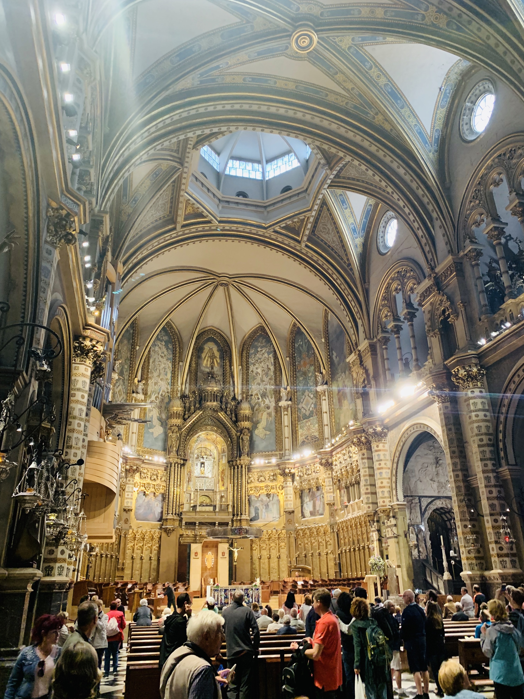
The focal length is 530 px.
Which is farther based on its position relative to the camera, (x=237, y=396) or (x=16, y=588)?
(x=237, y=396)

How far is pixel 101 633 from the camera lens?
334 inches

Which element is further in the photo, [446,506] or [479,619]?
[446,506]

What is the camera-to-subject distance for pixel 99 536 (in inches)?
593

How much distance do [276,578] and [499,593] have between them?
20498mm

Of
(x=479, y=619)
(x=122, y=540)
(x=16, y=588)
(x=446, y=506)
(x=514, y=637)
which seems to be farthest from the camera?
(x=122, y=540)

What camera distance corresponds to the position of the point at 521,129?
555 inches

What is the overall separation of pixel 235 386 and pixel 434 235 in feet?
54.7

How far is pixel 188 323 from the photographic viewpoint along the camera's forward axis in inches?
1231

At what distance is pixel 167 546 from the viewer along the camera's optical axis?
26.5 meters

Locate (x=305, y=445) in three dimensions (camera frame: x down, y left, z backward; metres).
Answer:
(5.21, -2.34, -28.89)

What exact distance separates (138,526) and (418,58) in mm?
22956

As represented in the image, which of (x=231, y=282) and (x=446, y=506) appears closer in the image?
(x=446, y=506)

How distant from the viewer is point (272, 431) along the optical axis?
100.0 ft

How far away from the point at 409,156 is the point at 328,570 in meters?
18.1

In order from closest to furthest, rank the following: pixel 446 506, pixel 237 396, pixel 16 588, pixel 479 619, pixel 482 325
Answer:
pixel 16 588, pixel 479 619, pixel 482 325, pixel 446 506, pixel 237 396

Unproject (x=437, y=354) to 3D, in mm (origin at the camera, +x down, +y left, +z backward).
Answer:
(154, -5644, -17071)

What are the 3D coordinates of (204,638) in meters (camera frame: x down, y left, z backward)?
(1.67, 0.33, -3.06)

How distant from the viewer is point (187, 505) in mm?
28223

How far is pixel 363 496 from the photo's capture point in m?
21.5

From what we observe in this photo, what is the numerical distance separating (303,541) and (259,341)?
11.8 meters

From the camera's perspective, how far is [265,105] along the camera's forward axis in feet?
57.6

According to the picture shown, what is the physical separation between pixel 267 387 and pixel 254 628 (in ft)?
83.3
